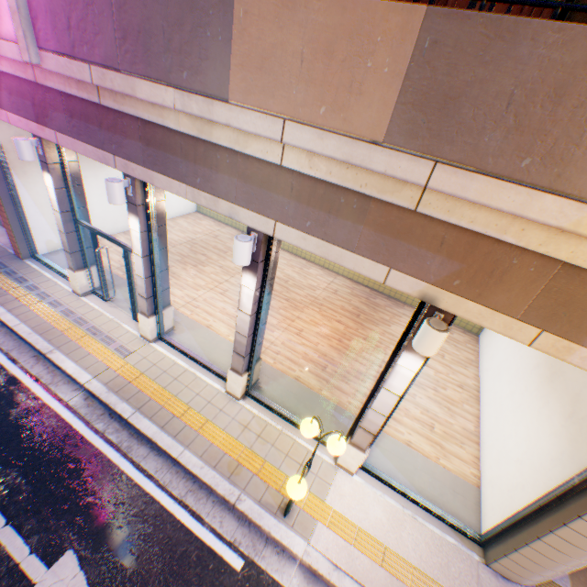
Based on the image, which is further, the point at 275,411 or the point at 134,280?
the point at 134,280

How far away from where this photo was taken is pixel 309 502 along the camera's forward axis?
544 cm

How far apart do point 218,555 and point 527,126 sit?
22.6 feet

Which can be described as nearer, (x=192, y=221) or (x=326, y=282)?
(x=326, y=282)

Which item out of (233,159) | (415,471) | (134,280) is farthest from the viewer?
(134,280)

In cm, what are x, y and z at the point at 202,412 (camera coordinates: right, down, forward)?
(-201, 261, 645)

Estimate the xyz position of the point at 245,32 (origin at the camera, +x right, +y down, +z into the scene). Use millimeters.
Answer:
(-528, -2863, 3221)

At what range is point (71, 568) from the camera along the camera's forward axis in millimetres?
4324

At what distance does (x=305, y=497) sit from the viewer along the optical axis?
5488 mm

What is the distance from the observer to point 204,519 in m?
5.09

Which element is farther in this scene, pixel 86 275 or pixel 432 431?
pixel 86 275

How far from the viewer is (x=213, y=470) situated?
5547mm

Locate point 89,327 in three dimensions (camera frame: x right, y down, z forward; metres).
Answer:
(-5.38, 0.91, 7.73)

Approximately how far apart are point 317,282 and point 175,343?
19.9 feet

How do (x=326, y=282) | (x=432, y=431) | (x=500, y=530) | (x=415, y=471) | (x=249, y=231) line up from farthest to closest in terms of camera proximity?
(x=326, y=282), (x=432, y=431), (x=415, y=471), (x=500, y=530), (x=249, y=231)

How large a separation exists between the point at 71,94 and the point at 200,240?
7.86 meters

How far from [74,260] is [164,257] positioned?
314cm

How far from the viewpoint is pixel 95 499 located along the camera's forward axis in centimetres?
503

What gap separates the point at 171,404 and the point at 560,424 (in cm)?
729

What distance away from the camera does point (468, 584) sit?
4.91 metres

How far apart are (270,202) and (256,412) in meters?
4.76

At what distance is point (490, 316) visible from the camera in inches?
136

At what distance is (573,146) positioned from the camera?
7.85ft
